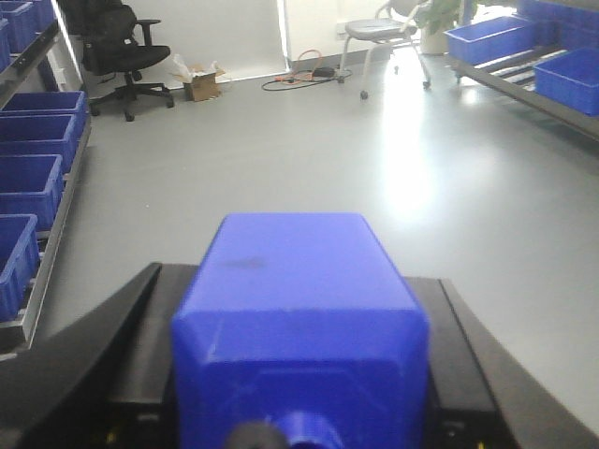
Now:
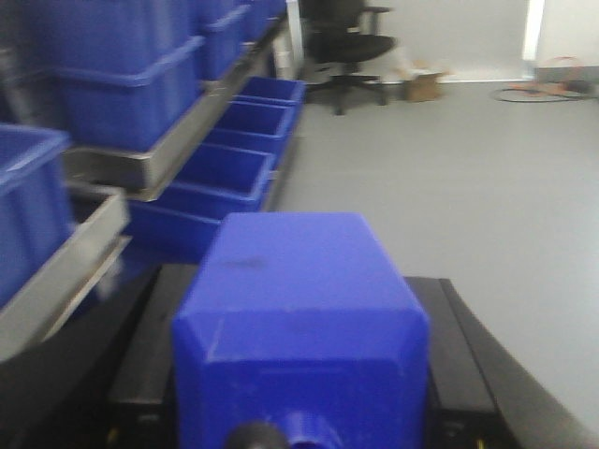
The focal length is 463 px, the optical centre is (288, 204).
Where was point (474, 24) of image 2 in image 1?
[237, 28]
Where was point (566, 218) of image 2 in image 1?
[334, 174]
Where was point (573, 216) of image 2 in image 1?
[339, 172]
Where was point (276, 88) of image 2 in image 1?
[57, 100]
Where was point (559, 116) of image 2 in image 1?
[317, 99]
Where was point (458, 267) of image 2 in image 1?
hidden
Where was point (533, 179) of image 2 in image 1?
[306, 150]
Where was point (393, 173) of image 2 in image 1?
[193, 165]
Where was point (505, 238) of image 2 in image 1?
[294, 198]
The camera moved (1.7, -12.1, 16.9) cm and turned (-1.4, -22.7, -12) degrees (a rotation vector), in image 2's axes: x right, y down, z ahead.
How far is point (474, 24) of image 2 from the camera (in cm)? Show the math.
Same point in image 1: (237, 28)
Lens distortion: small
Corrected for the turn = (237, 28) rotated by (1.4, 22.7, 12) degrees = (466, 18)
Shift in x = 466 − 474 = -8 px, too small to triangulate
Depth by eye ≈ 334.0 cm
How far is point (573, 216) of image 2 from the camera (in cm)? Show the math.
Same point in image 1: (339, 172)
Lens distortion: small
Corrected for the turn = (339, 172) rotated by (1.4, 22.7, 12) degrees = (551, 189)
Shift in y = 189 − 216 = -27 px
Pixels from centre = 189 − 204 = -15 px
Depth = (focal length × move down − pixels from centre × move ahead) / shift = (463 × (-12.1) − (-15) × 16.9) / (-27) = (-5602.3 − (-253.5)) / (-27) = -5348.8 / (-27) = 198.1 cm
